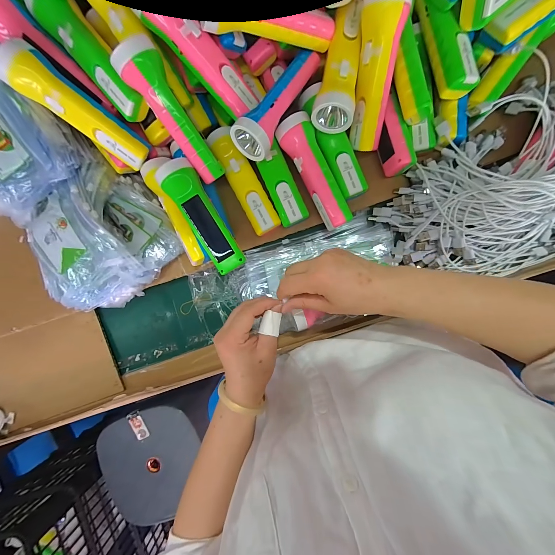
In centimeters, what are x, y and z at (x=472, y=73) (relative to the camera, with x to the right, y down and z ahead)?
(23.6, -24.6, 29.9)

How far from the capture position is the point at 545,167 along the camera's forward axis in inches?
12.83

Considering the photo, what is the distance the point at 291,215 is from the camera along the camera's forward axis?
1.192 ft

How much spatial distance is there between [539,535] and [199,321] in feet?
1.38

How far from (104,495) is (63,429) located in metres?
0.49

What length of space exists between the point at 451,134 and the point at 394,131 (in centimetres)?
7.5

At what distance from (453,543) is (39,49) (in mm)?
599

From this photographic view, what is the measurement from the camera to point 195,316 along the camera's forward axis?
43.9 centimetres

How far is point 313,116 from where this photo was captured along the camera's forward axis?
0.33 m

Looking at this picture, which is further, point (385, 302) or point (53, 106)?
point (53, 106)

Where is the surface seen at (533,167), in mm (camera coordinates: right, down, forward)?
(346, -149, 333)

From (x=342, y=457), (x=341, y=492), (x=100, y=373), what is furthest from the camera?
(x=100, y=373)

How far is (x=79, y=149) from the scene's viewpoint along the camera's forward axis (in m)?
0.35

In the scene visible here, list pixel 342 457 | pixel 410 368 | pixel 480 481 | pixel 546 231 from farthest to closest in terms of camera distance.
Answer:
pixel 546 231, pixel 410 368, pixel 342 457, pixel 480 481

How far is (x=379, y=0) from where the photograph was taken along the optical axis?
0.28 meters

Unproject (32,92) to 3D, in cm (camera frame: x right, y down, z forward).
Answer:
(-29.1, -22.0, 29.3)

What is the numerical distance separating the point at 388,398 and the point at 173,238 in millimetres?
361

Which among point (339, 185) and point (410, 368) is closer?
point (410, 368)

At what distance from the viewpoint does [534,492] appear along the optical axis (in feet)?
0.47

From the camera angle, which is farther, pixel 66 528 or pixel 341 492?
pixel 66 528

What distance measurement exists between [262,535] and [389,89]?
19.31 inches

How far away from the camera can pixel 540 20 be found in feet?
0.98

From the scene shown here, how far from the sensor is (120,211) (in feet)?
1.25
